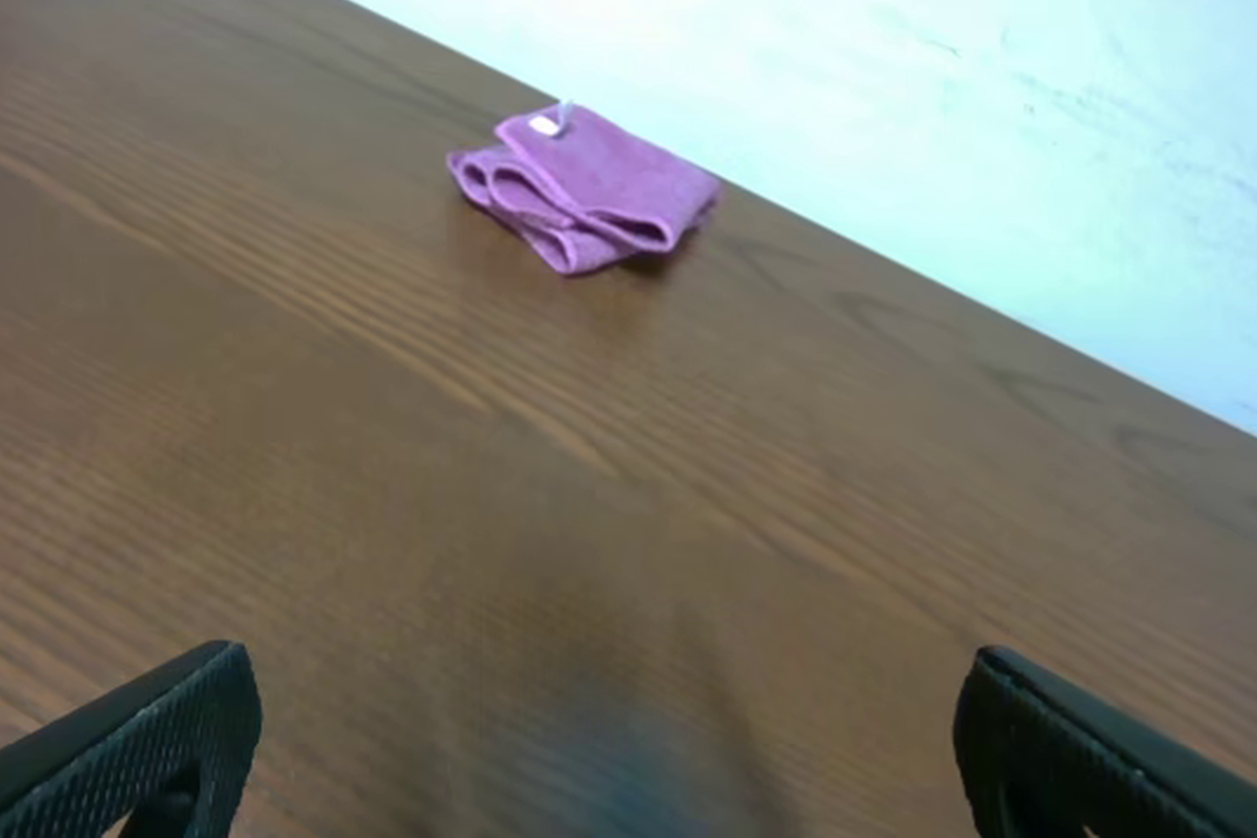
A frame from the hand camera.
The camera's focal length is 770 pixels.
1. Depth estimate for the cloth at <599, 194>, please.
43.0 centimeters.
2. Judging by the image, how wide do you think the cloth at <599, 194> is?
12.3 centimeters.
